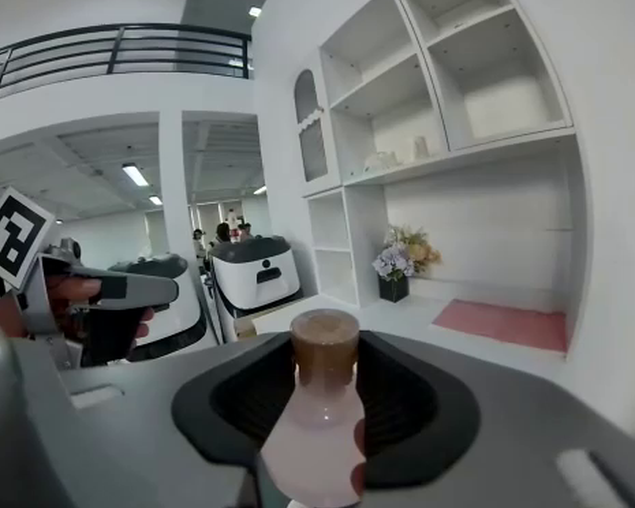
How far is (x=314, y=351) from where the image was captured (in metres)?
0.090

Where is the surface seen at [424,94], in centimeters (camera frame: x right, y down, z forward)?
(39.6, -59.4, 58.6)

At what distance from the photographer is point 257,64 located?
163.9 centimetres

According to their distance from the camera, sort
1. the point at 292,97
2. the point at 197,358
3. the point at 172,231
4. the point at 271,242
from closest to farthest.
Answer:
the point at 197,358, the point at 292,97, the point at 271,242, the point at 172,231

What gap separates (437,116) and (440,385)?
1.913 feet

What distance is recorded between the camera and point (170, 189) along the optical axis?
152.8 cm

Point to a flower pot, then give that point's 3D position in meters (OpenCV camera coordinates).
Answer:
(393, 261), at (0.270, 0.029, 0.704)

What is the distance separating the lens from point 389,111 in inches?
28.47

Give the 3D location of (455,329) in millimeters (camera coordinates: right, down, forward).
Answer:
(406, 235, 530)

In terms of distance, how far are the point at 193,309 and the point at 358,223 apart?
3.394 feet

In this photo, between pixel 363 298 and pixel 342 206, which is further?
pixel 342 206

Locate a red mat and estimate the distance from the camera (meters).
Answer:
(504, 322), 0.470 meters

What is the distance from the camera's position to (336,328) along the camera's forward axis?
0.316ft

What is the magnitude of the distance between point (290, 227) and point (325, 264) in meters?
0.752

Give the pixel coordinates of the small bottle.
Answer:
(312, 441)

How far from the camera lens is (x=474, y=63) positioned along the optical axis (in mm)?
367

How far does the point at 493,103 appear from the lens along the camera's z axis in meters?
0.409

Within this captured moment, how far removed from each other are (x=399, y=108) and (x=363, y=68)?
313mm

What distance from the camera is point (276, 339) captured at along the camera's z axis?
0.317 ft

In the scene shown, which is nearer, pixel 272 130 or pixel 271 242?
pixel 271 242
